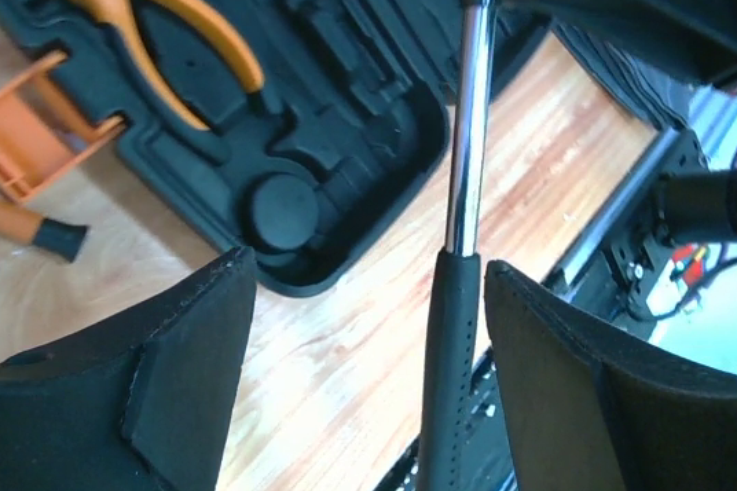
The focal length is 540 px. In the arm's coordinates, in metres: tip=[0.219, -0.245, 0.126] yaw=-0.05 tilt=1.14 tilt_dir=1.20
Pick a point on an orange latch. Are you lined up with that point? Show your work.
Orange latch: at (26, 135)
Where the gripper would land, going straight down: (222, 267)
Offset right in the picture ≈ -0.082 m
Offset up in the picture ≈ 0.045 m
Picture right, in the arm's axes = (cos(yaw), sin(yaw)) = (cos(-0.05), sin(-0.05)) = (0.999, -0.050)
Picture up, in the arm's axes = (-sin(yaw), cos(yaw)) = (0.050, 0.999)
Move = offset right × picture right + offset up × picture up = -0.082 × (0.999, -0.050) + 0.045 × (0.050, 0.999) = (-0.080, 0.049) m
New position = tip + move = (0.219, -0.245) + (-0.080, 0.049) = (0.139, -0.196) m
Length of the move = √((-0.080)² + 0.049²) = 0.094 m
Lined up (within 0.02 m)? 0.094 ≥ 0.02, so no
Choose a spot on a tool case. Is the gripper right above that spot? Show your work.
Tool case: at (348, 15)
Where the gripper would land, going straight down: (222, 267)
Offset right in the picture ≈ 0.045 m
Offset up in the picture ≈ 0.126 m
Picture right, in the arm's axes = (cos(yaw), sin(yaw)) = (cos(-0.05), sin(-0.05)) = (0.999, -0.050)
Picture up, in the arm's axes = (-sin(yaw), cos(yaw)) = (0.050, 0.999)
Move = offset right × picture right + offset up × picture up = 0.045 × (0.999, -0.050) + 0.126 × (0.050, 0.999) = (0.051, 0.124) m
New position = tip + move = (0.219, -0.245) + (0.051, 0.124) = (0.270, -0.121) m
Length of the move = √(0.051² + 0.124²) = 0.134 m
Lined up (within 0.02 m)? 0.134 ≥ 0.02, so no
